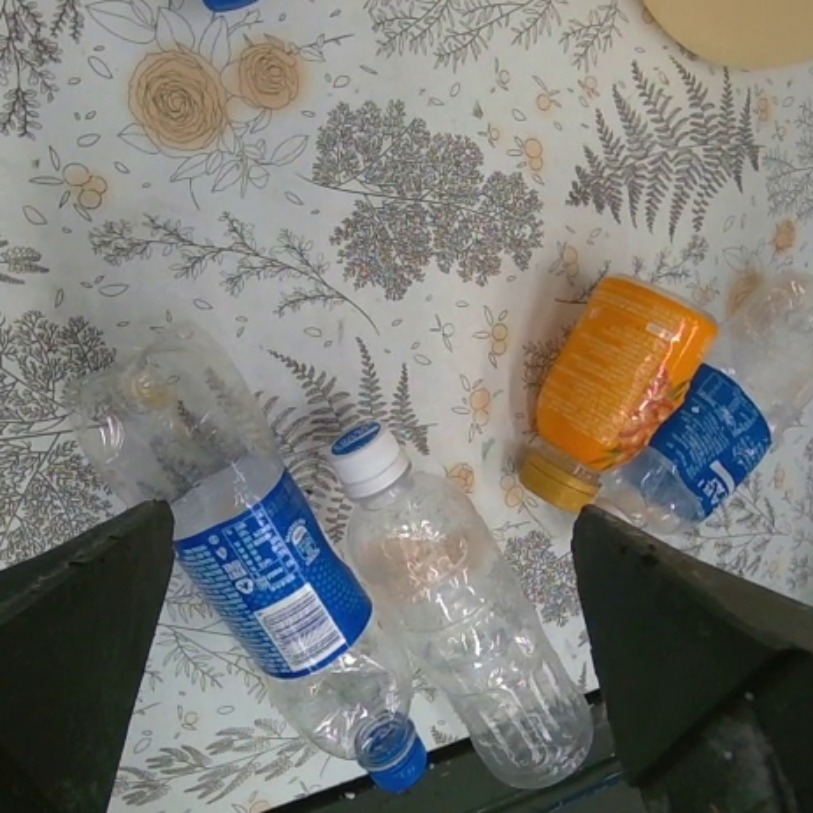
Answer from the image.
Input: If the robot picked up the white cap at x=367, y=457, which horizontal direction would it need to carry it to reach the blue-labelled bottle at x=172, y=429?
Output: left
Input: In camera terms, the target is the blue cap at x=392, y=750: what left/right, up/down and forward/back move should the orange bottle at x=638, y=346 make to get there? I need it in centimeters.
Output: left 12 cm / down 19 cm / back 1 cm
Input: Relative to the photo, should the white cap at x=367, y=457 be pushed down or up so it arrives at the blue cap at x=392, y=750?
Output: down
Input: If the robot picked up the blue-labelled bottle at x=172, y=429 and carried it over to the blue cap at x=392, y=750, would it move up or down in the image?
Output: down
